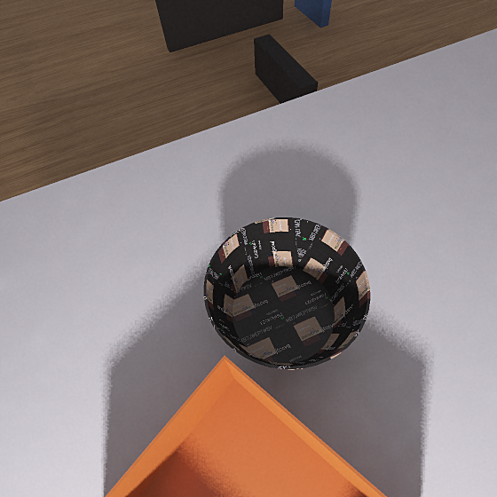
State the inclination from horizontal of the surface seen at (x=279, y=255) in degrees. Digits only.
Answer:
75
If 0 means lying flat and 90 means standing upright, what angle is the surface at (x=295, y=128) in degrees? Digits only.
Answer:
0
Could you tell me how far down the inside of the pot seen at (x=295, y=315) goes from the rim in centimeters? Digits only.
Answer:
10.6
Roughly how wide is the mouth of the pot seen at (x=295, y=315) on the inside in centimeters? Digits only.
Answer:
22.2
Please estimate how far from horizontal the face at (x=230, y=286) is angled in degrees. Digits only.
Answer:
75
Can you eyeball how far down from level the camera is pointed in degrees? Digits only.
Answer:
59
